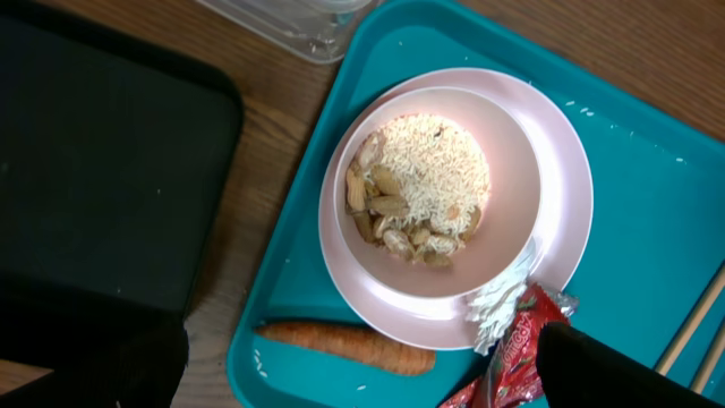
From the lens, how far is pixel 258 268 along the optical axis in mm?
253

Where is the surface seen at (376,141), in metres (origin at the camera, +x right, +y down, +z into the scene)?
(0.008, -0.039, 0.225)

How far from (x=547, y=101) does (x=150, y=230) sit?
270mm

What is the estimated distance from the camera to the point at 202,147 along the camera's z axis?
23.4cm

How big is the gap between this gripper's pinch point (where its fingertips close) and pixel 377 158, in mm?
143

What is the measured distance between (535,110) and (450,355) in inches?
7.34

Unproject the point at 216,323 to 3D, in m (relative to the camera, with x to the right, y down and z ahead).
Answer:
(-0.102, 0.083, 0.255)

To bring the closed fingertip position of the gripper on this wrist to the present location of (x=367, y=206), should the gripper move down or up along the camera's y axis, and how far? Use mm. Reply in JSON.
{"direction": "up", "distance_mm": 33}

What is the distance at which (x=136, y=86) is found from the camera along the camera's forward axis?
0.224 m

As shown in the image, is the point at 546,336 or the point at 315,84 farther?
the point at 315,84

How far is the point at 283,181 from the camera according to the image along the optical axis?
0.247 meters

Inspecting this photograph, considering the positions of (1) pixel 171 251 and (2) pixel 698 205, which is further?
(2) pixel 698 205

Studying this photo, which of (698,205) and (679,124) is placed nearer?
(679,124)

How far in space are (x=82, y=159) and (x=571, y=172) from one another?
31.8 cm

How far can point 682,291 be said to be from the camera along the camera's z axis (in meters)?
0.298

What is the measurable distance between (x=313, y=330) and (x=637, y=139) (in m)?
0.273

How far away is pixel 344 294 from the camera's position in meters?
0.237

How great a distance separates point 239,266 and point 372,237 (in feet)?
0.313

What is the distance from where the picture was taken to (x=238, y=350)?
0.813 feet

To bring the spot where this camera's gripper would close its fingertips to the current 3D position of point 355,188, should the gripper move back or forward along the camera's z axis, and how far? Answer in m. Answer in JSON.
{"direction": "forward", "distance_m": 0.118}

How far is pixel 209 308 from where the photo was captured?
0.831 feet

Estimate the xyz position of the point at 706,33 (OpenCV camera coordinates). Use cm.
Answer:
(25.2, -12.6, 26.9)

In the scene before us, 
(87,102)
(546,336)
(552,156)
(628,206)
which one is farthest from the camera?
(628,206)

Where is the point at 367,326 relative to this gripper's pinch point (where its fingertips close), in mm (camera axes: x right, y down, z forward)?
(4, 54, 170)

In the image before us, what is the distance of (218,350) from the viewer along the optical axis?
0.259m

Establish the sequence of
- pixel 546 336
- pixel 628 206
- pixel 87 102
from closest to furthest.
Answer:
pixel 546 336, pixel 87 102, pixel 628 206

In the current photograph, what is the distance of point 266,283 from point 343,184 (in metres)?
0.089
